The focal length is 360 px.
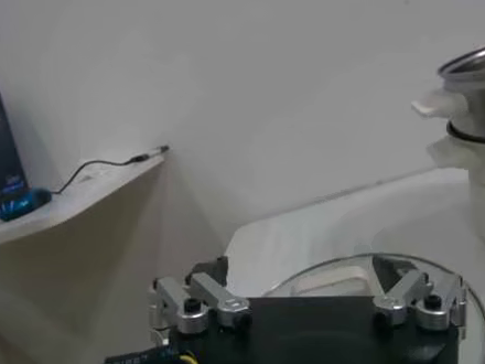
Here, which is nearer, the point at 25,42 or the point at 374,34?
the point at 374,34

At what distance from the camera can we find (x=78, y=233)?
0.902 metres

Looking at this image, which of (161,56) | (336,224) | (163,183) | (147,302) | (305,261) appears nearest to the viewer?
(305,261)

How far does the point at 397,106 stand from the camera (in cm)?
67.5

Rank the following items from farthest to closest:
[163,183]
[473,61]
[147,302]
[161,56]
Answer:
[147,302] → [163,183] → [161,56] → [473,61]

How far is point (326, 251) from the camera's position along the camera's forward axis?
1.823ft

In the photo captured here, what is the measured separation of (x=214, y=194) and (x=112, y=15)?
411mm

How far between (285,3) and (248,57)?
11.9 cm

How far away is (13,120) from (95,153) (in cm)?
19.6

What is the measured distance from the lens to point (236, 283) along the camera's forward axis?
57.3 centimetres

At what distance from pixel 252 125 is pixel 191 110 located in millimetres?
131

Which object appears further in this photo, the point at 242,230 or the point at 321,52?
the point at 242,230

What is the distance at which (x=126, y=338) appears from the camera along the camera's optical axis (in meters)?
0.979

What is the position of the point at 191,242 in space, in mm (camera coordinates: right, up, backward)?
(-115, -138, -855)

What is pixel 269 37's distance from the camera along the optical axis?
68.6 centimetres

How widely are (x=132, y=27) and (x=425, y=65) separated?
0.572 meters

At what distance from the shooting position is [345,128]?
708 millimetres

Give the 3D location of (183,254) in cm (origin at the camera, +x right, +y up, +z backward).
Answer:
(-13.4, -16.8, -86.8)

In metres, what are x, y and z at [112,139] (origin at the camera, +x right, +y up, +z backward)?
(-0.276, 0.092, -0.815)

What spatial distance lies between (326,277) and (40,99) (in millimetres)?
736

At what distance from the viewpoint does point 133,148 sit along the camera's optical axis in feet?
2.663

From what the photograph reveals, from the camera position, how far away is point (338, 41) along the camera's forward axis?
2.168ft

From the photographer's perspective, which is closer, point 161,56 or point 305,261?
point 305,261
